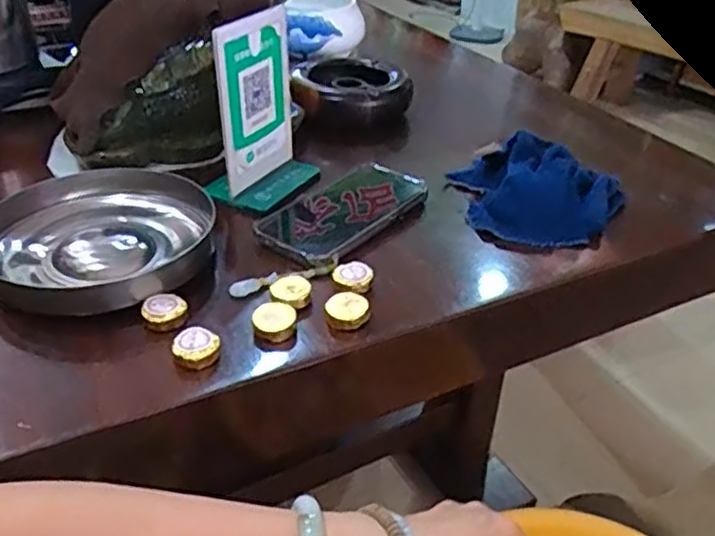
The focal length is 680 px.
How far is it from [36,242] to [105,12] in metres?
0.30

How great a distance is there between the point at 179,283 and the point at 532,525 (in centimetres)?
38.2

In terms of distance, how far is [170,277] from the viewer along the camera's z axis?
503 millimetres

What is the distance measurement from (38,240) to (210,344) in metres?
0.22

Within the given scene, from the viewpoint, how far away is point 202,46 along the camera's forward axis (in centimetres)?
66.4

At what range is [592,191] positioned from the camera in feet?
2.07

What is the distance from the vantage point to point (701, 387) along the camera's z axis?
1.53 metres

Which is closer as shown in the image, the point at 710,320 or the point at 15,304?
the point at 15,304

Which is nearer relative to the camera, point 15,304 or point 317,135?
point 15,304

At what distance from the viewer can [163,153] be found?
2.238 feet

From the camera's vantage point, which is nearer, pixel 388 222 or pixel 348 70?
pixel 388 222

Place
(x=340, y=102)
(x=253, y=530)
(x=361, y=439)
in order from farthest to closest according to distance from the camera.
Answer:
1. (x=361, y=439)
2. (x=340, y=102)
3. (x=253, y=530)

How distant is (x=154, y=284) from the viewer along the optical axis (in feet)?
1.63

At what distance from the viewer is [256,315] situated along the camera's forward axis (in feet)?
1.57

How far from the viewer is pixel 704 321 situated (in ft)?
5.74

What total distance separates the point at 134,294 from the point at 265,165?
22.0 cm

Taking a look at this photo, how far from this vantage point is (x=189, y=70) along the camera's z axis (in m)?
0.67

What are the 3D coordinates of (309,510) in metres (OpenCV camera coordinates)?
(-0.025, 0.125, 0.350)

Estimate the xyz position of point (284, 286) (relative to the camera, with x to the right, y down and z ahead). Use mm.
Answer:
(-55, 14, 514)

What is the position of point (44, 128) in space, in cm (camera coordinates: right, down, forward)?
(-36.2, -16.1, 78.8)

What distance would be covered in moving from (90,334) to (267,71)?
288 mm

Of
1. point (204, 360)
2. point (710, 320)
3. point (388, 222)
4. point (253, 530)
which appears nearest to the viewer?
point (253, 530)

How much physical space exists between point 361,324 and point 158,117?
327mm
